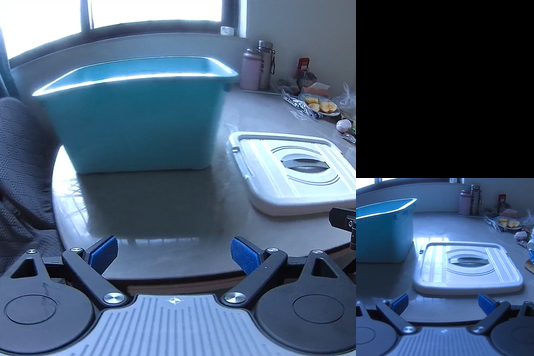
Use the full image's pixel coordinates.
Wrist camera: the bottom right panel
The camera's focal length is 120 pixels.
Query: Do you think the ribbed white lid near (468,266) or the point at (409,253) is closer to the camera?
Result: the ribbed white lid near (468,266)
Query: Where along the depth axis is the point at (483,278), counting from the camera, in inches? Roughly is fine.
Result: approx. 12 inches
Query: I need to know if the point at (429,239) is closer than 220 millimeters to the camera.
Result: no
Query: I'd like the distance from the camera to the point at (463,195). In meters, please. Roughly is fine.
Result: approx. 0.71 meters
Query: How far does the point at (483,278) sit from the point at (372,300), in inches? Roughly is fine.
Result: approx. 12 inches
